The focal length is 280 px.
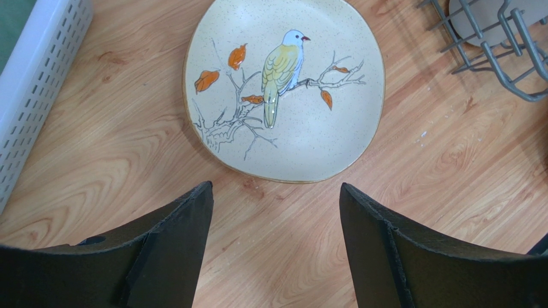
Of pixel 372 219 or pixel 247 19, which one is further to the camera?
pixel 247 19

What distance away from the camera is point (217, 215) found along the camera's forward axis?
0.279 metres

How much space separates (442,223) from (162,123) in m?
0.334

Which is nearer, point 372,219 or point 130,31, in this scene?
point 372,219

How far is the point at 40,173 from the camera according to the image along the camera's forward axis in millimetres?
248

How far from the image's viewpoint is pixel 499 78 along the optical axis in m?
0.273

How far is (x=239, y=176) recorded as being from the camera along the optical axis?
284mm

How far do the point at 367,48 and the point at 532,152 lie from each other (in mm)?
269

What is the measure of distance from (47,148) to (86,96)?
5.8 cm

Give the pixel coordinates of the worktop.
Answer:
[450,179]

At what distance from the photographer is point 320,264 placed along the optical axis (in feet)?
0.984

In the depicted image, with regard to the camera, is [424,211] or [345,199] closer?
[345,199]

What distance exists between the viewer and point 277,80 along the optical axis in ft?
0.922

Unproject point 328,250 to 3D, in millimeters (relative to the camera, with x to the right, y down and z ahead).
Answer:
(55, 102, 302)

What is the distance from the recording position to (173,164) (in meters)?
0.271

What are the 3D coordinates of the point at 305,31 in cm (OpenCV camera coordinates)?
(2.9, -12.9, 28.5)

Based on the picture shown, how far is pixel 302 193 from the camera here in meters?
0.296

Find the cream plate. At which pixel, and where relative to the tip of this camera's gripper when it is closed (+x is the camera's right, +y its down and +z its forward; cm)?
(283, 90), offset (0.6, -8.7, 13.3)

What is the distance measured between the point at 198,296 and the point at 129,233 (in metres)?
0.231
